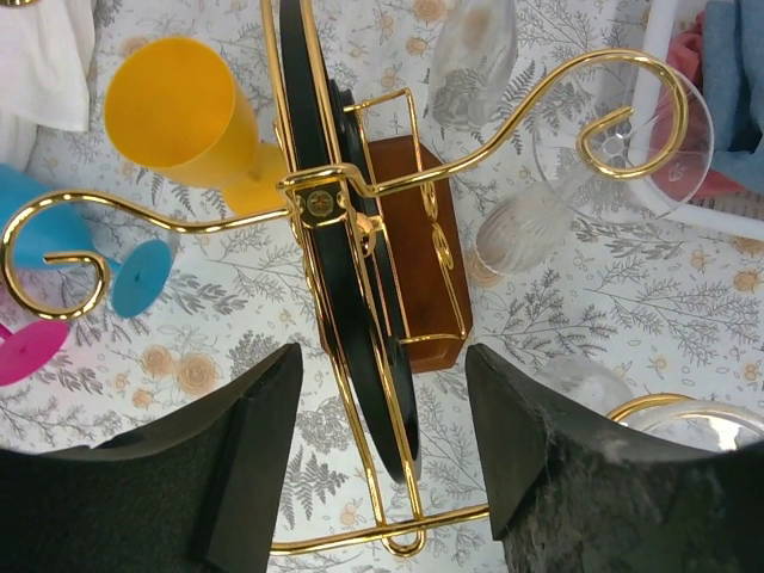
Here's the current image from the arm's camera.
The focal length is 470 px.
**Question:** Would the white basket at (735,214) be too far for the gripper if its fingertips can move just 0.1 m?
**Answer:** yes

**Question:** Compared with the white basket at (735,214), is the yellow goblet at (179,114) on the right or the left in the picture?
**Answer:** left

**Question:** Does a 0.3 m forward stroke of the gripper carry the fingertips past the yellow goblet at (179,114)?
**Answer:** yes

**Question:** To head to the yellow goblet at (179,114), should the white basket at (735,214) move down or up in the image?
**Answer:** up

